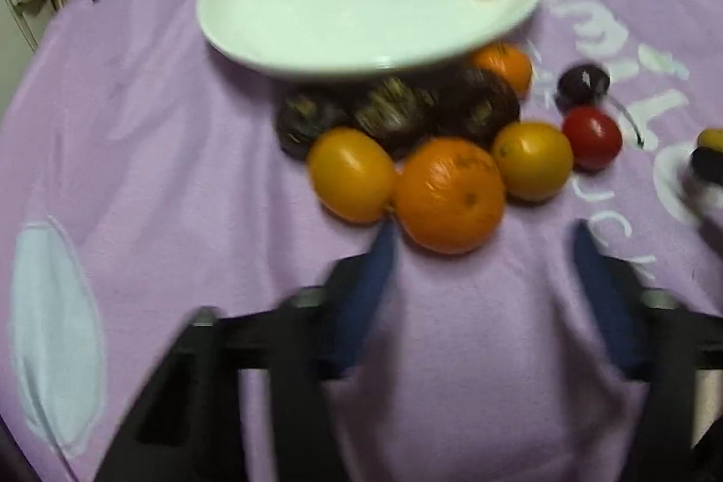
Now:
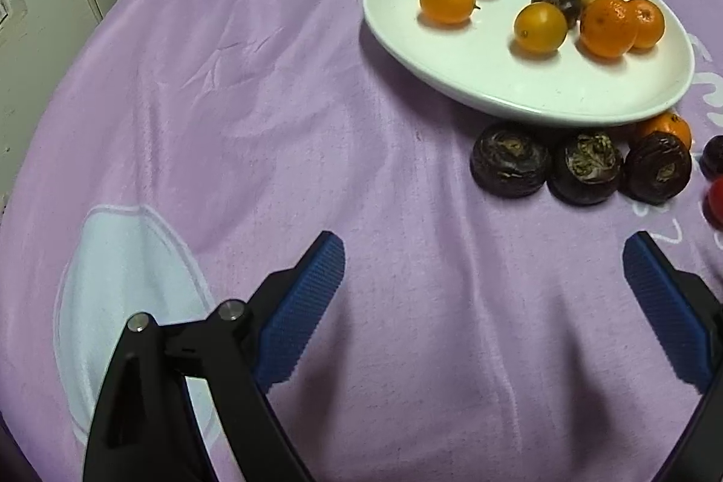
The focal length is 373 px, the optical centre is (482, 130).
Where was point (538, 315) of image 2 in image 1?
hidden
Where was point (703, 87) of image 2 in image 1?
[575, 17]
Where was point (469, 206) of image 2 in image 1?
[270, 174]
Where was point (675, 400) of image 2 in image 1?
[507, 390]
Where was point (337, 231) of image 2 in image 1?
[167, 211]
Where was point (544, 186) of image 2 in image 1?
hidden
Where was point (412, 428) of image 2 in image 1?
hidden
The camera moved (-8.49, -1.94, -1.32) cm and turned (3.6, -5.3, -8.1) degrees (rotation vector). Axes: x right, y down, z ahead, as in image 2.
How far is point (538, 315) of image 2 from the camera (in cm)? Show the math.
In image 1: hidden, so can't triangulate
Depth ≈ 15.1 cm
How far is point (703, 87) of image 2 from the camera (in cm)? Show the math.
In image 1: (575, 17)
Lens distortion: too large to triangulate
Depth ≈ 28.0 cm
